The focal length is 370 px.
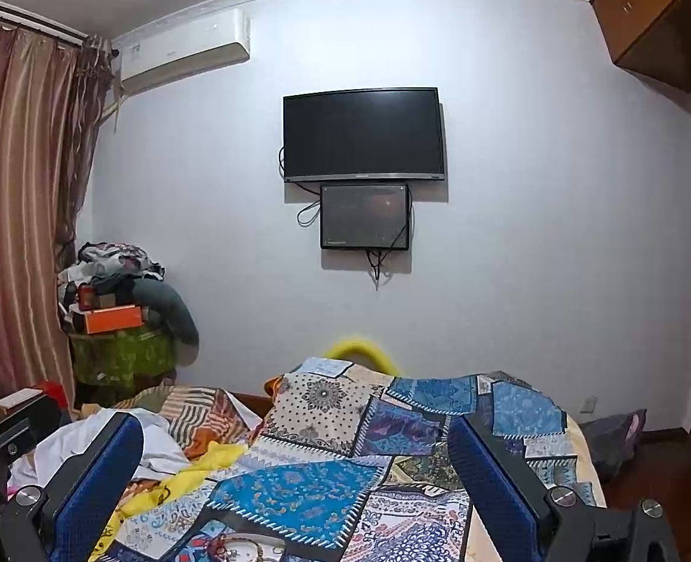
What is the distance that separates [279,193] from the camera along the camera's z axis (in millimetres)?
1743

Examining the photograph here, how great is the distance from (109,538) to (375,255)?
1478 millimetres

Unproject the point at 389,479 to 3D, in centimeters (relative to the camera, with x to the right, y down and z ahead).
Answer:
(8.9, 34.8, 58.7)

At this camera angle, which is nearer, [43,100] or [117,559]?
[117,559]

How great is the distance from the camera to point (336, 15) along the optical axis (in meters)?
1.597

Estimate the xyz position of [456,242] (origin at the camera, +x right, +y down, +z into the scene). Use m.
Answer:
(0.502, -0.178, 1.611)

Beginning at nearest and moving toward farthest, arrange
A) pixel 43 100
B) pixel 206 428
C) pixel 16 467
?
pixel 16 467
pixel 206 428
pixel 43 100

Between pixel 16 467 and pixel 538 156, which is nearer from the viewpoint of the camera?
pixel 16 467

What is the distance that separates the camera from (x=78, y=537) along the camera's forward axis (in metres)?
0.053

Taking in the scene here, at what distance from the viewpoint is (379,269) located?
1686 mm

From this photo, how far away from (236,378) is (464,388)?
1300 millimetres

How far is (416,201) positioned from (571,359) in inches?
42.08

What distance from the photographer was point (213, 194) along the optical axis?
1810 millimetres

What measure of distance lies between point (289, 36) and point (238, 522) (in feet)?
6.789

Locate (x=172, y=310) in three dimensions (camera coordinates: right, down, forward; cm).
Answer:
(-85.9, 13.9, 170.1)

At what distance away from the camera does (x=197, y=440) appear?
1.004 m

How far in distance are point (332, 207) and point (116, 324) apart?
1.123 meters

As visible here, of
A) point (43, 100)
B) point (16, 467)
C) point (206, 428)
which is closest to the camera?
point (16, 467)

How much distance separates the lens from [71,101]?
63.96 inches

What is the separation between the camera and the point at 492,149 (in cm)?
154.2

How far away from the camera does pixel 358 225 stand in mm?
1609

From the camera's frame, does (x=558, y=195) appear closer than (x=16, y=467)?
No

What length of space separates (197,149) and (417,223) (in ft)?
3.978
